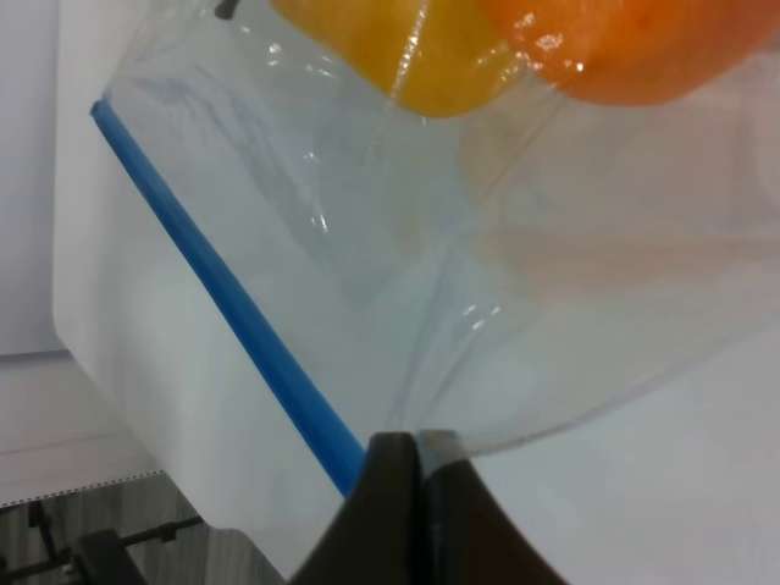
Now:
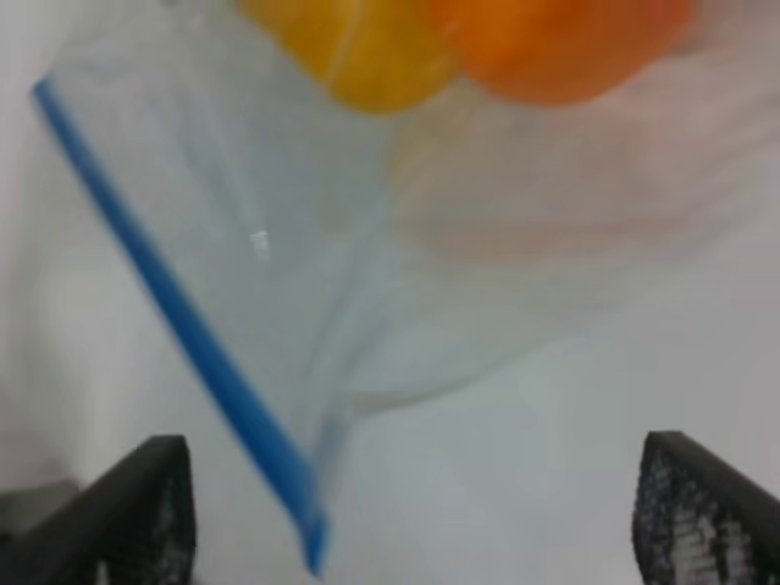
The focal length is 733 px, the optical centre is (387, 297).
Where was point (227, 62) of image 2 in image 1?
[284, 74]
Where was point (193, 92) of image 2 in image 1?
[252, 106]
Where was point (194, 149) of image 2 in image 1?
[255, 165]
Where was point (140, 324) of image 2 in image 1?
[211, 344]
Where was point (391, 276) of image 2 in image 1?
[466, 292]
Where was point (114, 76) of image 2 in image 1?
[173, 95]
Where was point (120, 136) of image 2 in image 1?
[182, 155]
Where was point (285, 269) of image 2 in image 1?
[353, 286]
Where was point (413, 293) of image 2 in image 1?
[491, 310]
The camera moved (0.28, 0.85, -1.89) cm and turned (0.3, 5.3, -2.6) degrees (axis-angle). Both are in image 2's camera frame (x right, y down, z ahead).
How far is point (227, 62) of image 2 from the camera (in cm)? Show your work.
Match in image 1: (284, 74)
Lens distortion: small
Corrected for the turn = (284, 74) rotated by (-0.3, -5.3, 2.6) degrees = (224, 68)
Parallax in y = 68 − 62 = 6 px, too small to triangulate
Estimated depth ≈ 35.9 cm
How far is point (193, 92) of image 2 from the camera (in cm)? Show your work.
Match in image 1: (252, 106)
Lens distortion: small
Corrected for the turn = (252, 106) rotated by (-0.3, -5.3, 2.6) degrees = (190, 99)
Parallax in y = 99 − 92 = 7 px, too small to triangulate
Estimated depth ≈ 38.1 cm
